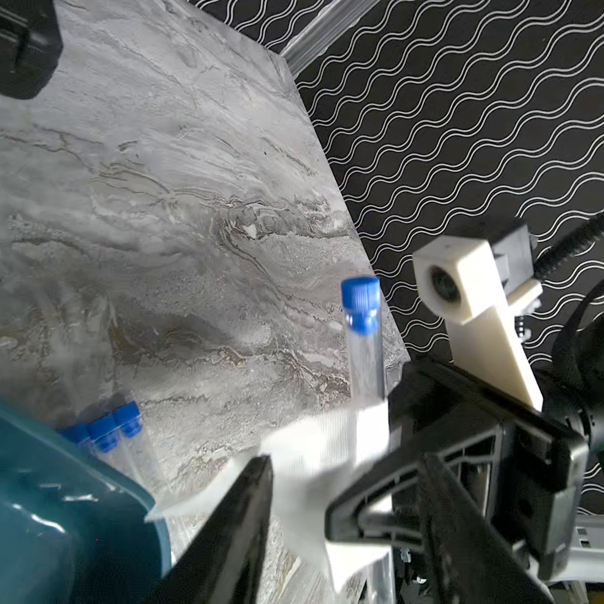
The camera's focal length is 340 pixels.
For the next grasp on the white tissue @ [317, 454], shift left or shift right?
Pretty sure it's left.

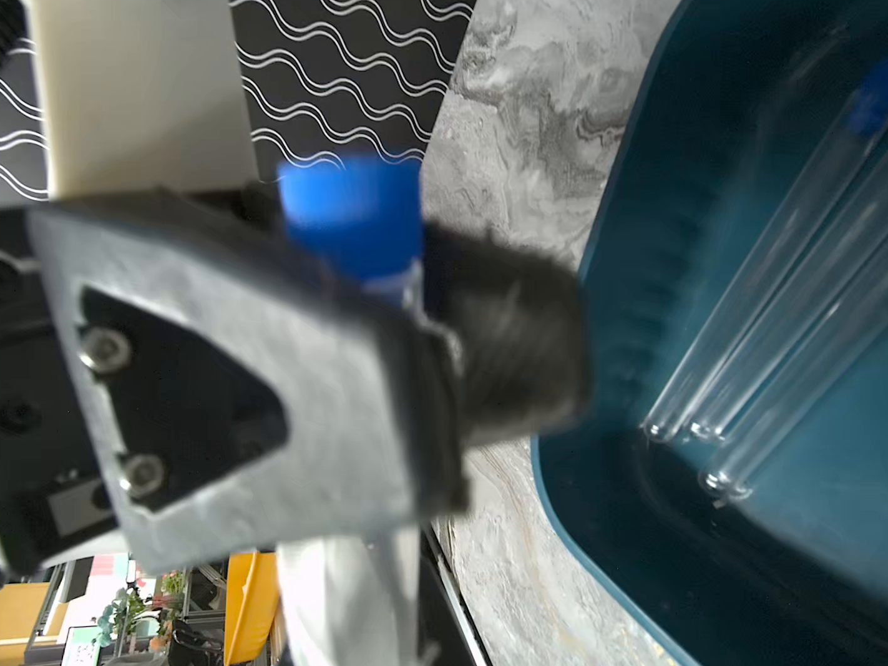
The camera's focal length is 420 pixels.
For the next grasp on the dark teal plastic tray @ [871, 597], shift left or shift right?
Pretty sure it's right.

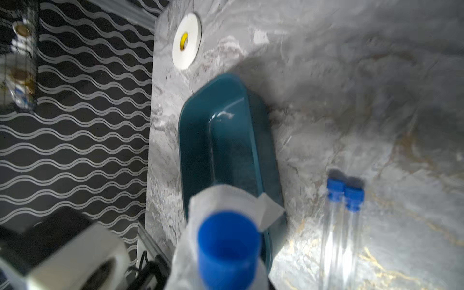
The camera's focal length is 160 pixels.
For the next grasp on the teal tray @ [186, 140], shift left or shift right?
Pretty sure it's left.

